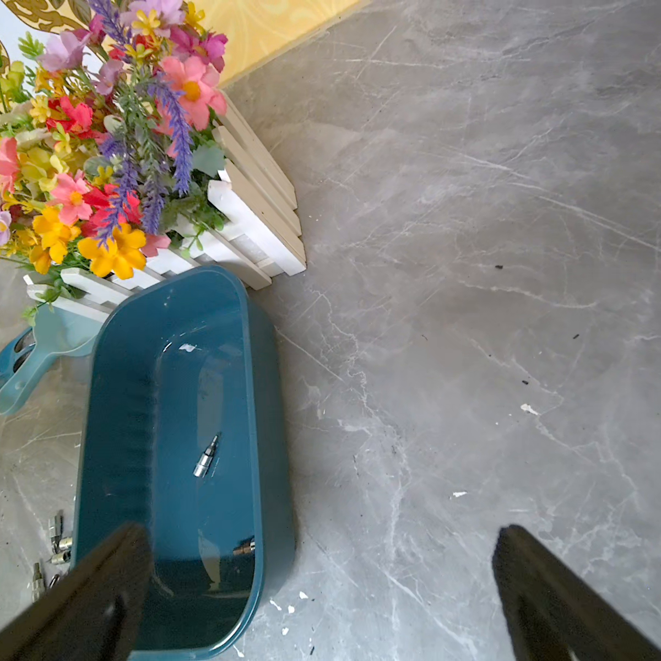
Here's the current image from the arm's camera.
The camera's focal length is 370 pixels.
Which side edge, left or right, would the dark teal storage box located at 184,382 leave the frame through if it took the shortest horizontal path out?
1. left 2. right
1. left

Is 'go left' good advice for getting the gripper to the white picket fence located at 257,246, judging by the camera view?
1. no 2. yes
2. yes

